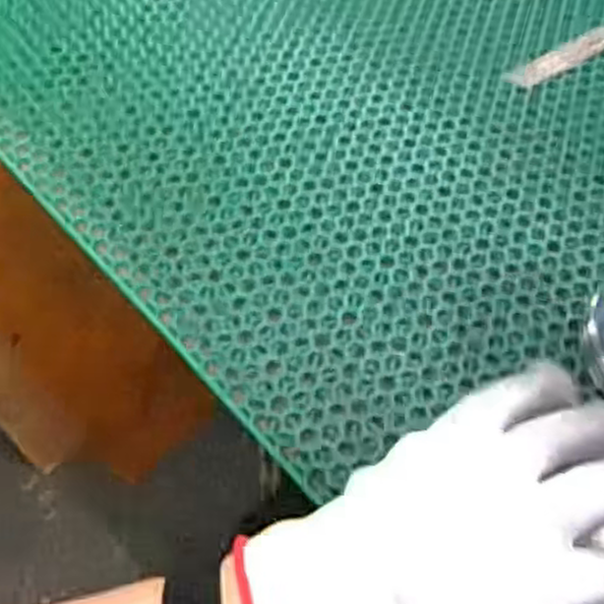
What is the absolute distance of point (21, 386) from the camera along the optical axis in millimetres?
984

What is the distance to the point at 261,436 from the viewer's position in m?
0.424

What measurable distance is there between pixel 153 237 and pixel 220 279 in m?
0.050

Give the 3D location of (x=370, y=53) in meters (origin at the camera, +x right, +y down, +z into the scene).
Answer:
(0.049, -0.179, 0.535)

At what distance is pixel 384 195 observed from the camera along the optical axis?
482mm

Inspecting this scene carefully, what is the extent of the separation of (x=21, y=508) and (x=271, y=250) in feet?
2.554

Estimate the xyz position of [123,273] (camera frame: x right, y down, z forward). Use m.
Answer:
(-0.105, -0.019, 0.462)

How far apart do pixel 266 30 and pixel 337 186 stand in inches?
5.62

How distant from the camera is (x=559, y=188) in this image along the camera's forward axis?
0.483 meters

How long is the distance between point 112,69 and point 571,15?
13.23 inches

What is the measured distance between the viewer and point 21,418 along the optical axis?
39.99 inches

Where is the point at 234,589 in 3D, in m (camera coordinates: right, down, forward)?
(-0.023, 0.099, 0.292)

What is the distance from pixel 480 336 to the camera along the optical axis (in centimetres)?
44.4

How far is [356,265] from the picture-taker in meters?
0.464

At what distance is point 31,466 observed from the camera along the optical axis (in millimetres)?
1074

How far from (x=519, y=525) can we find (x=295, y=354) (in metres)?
0.172

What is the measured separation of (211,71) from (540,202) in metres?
0.237

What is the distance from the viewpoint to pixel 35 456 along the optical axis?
105.4cm
